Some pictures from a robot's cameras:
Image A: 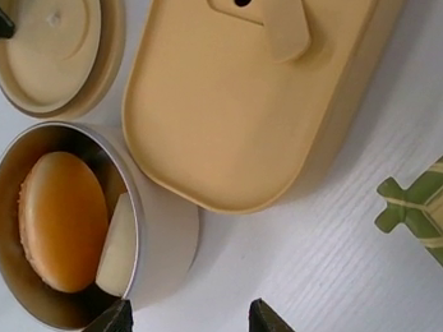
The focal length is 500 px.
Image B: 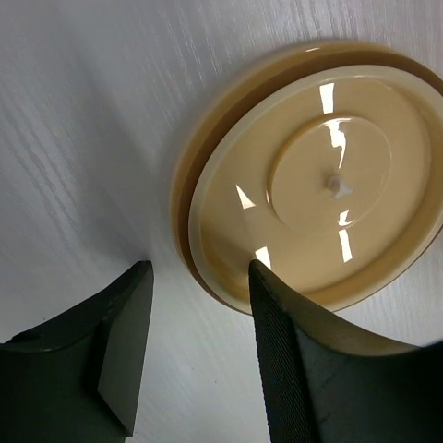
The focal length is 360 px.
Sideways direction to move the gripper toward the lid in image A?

Left.

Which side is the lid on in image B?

Right.

